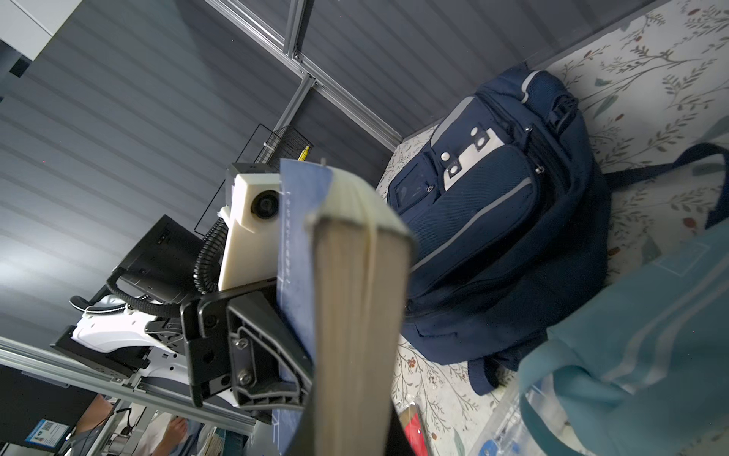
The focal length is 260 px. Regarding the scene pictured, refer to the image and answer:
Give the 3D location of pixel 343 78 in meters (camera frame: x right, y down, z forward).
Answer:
(-0.031, -0.428, 0.821)

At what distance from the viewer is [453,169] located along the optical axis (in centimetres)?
43.0

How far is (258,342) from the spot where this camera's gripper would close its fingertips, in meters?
0.06

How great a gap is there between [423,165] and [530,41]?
27.2 cm

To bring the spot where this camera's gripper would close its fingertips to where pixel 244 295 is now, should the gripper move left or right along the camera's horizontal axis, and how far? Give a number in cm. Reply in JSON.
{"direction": "left", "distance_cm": 6.1}

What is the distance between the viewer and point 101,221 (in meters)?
0.68

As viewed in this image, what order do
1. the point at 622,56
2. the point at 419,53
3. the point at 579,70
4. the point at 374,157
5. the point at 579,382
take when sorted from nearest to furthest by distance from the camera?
the point at 579,382
the point at 622,56
the point at 579,70
the point at 419,53
the point at 374,157

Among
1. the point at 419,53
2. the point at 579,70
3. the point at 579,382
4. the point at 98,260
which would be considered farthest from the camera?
the point at 98,260

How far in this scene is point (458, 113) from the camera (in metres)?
0.49

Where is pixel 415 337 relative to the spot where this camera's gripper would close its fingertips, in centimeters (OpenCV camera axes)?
(8.2, 9.0, 23.6)

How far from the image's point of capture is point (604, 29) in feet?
1.25

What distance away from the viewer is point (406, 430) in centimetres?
33.9

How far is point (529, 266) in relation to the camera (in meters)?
0.26

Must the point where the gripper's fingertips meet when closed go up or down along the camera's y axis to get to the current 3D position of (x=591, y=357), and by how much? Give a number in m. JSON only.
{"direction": "down", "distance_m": 0.041}

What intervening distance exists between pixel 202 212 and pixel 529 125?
2.638 feet

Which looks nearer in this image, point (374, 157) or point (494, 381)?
point (494, 381)

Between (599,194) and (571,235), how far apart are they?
0.162 ft

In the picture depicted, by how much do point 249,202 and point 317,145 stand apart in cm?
77.0

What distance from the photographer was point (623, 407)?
0.16 metres

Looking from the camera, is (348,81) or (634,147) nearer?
(634,147)

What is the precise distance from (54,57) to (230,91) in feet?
1.30

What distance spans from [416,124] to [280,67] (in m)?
0.47

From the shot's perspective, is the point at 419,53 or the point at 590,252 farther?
the point at 419,53

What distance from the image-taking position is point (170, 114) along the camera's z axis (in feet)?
2.37

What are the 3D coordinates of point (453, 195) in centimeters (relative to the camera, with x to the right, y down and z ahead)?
(14.3, -3.4, 36.7)

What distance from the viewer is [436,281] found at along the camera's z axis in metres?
0.32

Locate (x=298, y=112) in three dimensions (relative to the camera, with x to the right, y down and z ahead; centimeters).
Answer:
(-18.1, -33.7, 84.9)
